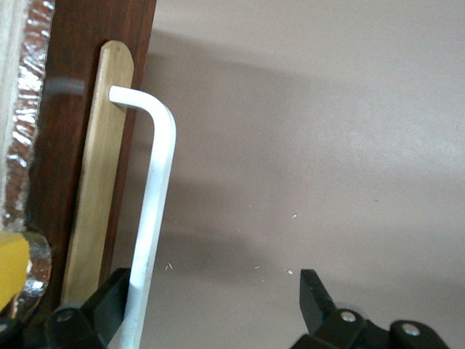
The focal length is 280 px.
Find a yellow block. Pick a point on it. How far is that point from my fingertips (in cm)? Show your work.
Where the fingertips would meet: at (217, 284), depth ≈ 16.4 cm
Yellow block: at (13, 243), depth ≈ 10.7 cm
Forward = object depth − fingertip depth = 10.7 − 16.4 = -5.7 cm
Right of the fingertips ≈ -7.5 cm
Down from the fingertips ≈ -3.7 cm
Total distance = √(forward² + right² + down²) = √((-5.7)² + (-7.5)² + (-3.7)²) = 10.1 cm
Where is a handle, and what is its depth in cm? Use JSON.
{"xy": [128, 97], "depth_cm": 13.9}
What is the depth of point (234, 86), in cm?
27.3
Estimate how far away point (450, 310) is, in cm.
25.6
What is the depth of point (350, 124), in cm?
26.2
